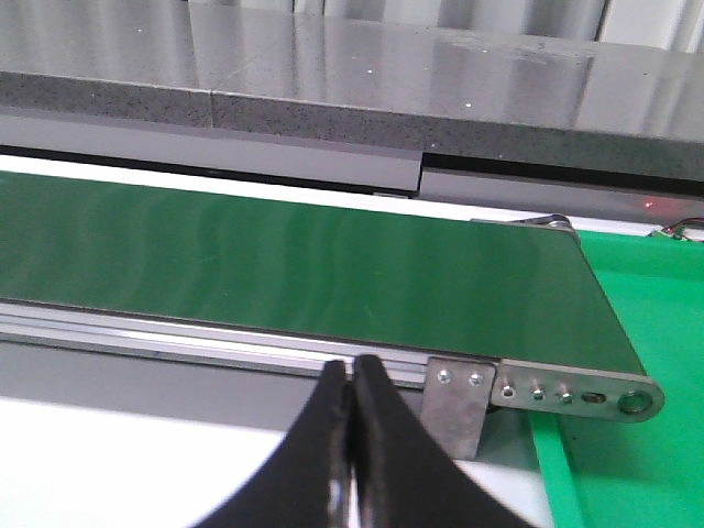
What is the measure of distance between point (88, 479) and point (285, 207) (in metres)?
0.21

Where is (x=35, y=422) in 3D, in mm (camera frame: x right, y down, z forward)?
(-175, 96, 306)

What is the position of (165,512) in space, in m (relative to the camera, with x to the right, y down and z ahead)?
(-0.089, 0.127, 0.267)

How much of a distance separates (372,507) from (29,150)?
0.67m

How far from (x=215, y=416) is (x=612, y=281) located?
1.135 ft

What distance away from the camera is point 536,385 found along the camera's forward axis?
268 millimetres

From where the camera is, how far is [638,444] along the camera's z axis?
316mm

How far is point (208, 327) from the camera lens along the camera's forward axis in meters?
0.28

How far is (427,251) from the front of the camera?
0.36m

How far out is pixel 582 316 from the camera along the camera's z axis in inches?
12.08

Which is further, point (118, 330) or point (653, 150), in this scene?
point (653, 150)

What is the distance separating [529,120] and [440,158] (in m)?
0.09

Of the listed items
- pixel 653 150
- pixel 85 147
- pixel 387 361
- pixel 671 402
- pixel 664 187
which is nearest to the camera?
pixel 387 361

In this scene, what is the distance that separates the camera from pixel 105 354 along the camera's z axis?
13.93 inches

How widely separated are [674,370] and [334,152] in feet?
1.19

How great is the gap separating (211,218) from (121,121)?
277 millimetres

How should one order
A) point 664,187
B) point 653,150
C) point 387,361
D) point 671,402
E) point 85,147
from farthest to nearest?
point 85,147, point 664,187, point 653,150, point 671,402, point 387,361

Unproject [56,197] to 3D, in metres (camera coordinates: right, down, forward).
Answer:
(-0.204, -0.038, 0.382)

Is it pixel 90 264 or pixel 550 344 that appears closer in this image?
pixel 550 344

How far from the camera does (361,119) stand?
541 mm

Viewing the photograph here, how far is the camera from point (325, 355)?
279 millimetres

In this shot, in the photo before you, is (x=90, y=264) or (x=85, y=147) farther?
(x=85, y=147)

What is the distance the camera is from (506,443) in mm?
315
